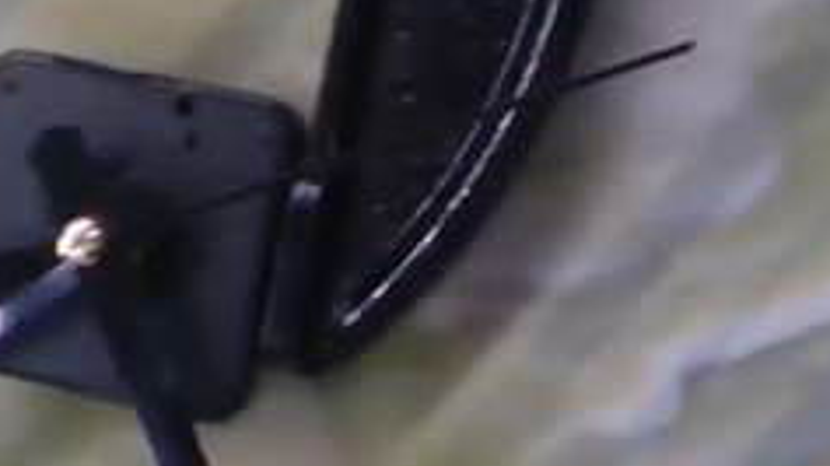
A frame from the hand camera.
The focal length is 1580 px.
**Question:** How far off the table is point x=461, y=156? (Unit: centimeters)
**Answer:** 1.7

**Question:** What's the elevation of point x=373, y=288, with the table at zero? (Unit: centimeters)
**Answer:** 1.9

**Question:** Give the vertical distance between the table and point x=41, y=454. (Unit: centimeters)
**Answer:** 0.0

